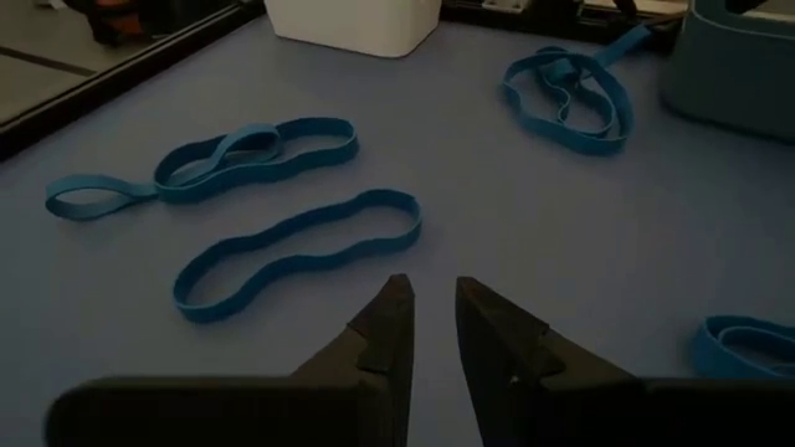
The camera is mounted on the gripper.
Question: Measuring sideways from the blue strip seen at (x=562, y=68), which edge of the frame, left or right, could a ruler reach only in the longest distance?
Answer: Left

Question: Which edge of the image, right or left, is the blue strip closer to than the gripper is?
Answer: Right

